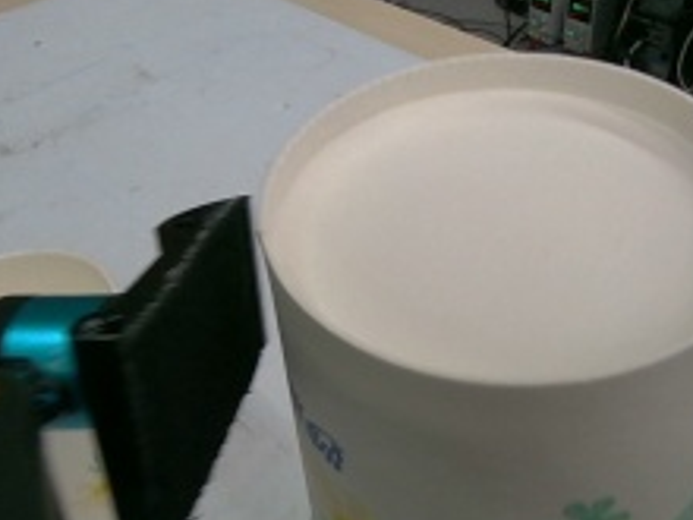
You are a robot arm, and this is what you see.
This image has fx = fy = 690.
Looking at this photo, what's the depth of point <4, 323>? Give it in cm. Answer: 9.1
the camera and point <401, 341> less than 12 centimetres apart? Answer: yes
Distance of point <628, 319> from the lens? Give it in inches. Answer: 2.9
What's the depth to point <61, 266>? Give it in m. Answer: 0.225
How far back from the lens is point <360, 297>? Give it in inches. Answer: 3.1
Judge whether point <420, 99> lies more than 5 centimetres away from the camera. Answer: yes
